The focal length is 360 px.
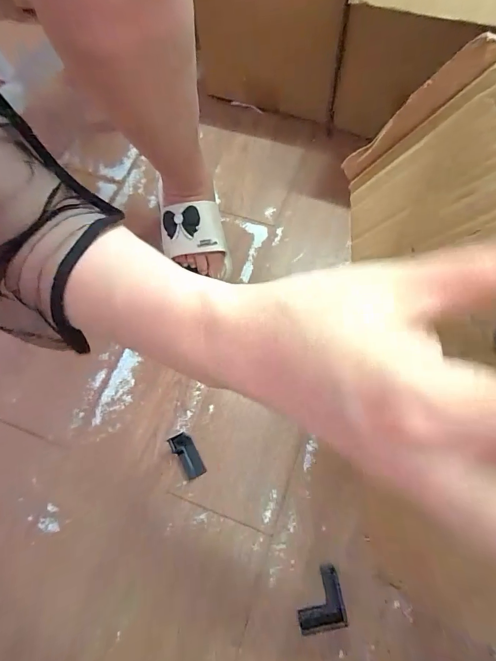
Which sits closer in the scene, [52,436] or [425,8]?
[425,8]

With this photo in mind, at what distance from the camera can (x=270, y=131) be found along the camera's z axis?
0.695 meters

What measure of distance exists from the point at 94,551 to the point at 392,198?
53.2 cm

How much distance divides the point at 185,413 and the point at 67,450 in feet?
0.572

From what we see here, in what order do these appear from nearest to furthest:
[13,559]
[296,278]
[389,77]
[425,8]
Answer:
[296,278], [425,8], [13,559], [389,77]

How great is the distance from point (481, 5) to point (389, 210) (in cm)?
34.0

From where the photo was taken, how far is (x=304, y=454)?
0.494 m

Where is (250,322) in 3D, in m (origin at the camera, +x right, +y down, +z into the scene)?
(0.001, -0.003, 0.133)

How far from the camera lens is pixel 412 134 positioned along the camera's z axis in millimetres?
253

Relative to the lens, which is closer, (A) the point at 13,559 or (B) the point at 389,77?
(A) the point at 13,559

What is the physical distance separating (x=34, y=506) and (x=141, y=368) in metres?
0.230

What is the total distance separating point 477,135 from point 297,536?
45.8 centimetres

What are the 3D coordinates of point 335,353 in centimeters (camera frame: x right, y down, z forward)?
(2.7, 0.7, 10.9)

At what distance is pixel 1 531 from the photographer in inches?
18.74

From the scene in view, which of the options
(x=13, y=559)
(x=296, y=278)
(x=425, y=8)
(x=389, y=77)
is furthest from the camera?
(x=389, y=77)

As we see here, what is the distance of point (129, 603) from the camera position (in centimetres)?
44.1

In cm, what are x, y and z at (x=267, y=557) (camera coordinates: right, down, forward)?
(2.5, 28.5, 44.8)

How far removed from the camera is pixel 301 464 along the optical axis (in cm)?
49.0

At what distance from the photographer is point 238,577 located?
0.442 m

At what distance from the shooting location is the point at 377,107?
62.3 cm

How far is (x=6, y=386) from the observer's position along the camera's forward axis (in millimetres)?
542

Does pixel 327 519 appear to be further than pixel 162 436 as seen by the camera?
No

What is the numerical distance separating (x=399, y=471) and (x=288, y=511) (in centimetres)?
41.0
